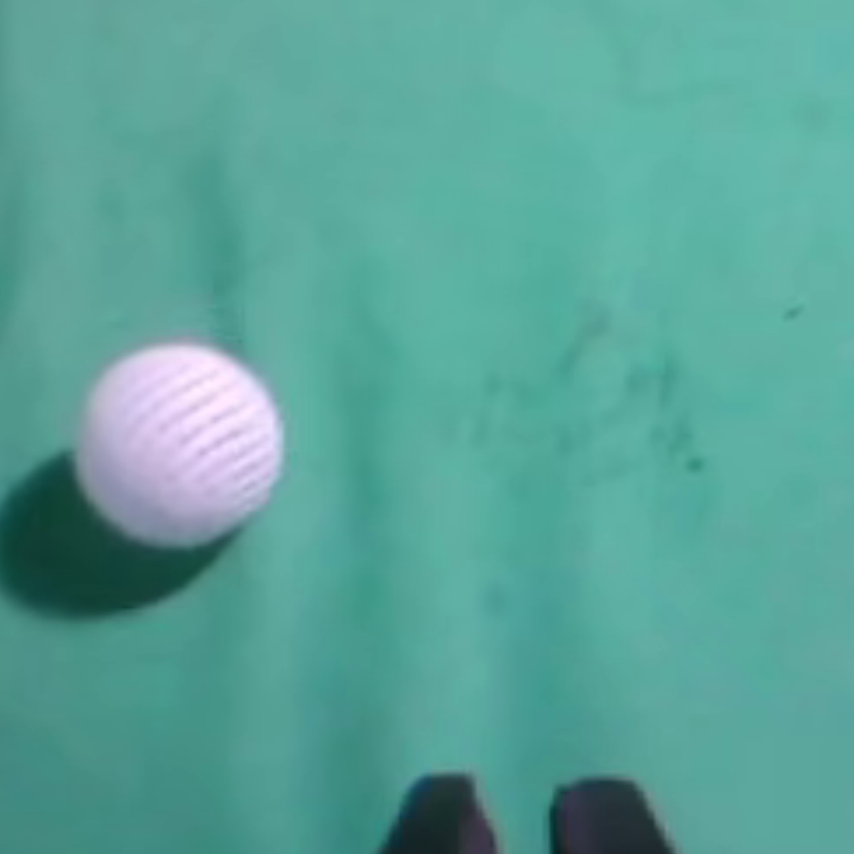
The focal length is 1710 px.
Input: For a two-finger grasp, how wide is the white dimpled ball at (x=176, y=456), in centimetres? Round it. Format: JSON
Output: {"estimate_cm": 4}
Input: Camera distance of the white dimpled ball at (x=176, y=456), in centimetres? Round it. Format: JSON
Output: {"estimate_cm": 32}
